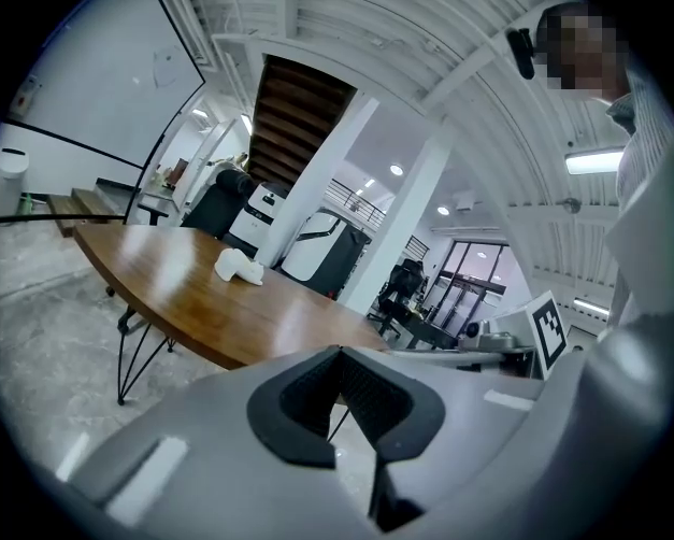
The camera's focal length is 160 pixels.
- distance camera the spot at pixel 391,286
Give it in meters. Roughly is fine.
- Estimated at 2.19 meters.
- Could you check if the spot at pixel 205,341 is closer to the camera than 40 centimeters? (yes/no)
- Yes.
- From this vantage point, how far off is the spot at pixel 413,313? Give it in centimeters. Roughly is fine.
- Around 137 centimeters.
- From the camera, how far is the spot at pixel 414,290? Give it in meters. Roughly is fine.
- 2.06 meters or so.
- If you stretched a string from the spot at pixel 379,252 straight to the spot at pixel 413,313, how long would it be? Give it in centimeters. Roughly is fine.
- Around 65 centimeters, point to point.
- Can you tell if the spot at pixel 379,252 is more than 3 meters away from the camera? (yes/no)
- No.
